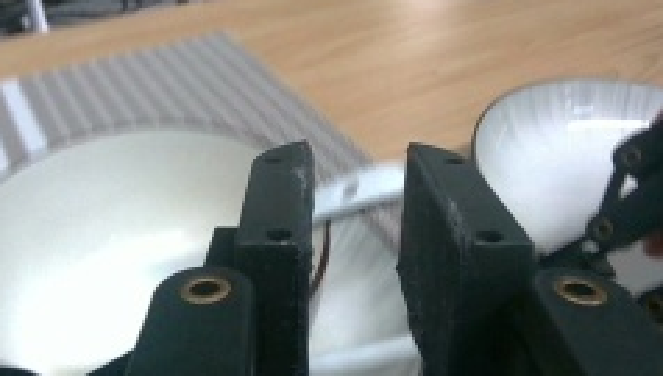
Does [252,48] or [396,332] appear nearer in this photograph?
[396,332]

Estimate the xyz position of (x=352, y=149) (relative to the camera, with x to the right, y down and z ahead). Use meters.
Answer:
(0.012, -0.022, 0.349)

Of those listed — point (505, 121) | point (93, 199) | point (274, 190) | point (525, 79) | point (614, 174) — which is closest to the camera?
point (274, 190)

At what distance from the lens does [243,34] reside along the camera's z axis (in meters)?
0.455

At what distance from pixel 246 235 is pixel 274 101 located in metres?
0.313

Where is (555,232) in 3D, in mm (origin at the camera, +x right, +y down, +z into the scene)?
(103, 21, 286)

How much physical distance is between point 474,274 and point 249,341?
0.096ft

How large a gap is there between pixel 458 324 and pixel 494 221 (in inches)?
0.55

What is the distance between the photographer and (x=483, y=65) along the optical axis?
1.435 feet

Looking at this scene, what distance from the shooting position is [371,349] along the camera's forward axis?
220mm

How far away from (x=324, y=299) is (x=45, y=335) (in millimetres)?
107

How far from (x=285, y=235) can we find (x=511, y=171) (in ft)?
0.824

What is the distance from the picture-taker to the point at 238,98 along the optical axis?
383 millimetres

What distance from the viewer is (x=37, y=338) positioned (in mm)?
185

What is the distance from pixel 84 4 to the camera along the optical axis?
1961 mm

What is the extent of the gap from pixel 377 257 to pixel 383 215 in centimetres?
6.2

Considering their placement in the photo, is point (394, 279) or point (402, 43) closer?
point (394, 279)

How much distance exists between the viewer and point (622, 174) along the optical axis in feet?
0.607

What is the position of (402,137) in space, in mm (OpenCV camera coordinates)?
(42, -30, 361)

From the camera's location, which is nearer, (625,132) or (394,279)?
(394,279)

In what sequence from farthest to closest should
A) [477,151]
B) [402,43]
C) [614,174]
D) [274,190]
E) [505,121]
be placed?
1. [402,43]
2. [505,121]
3. [477,151]
4. [614,174]
5. [274,190]

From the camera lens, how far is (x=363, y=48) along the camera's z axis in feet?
1.472

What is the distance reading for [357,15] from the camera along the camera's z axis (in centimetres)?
49.6
